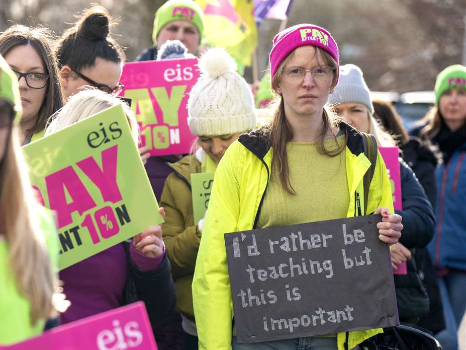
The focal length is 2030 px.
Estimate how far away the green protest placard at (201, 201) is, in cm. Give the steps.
Edge pixels: (198, 172), (198, 223)
Physical size ≈ 23.0 cm
Size in pixels = 223 - 172 = 51 px
Depth = focal length · physical size / size in pixels = 2030 · 23.0 / 51 = 915.5 cm
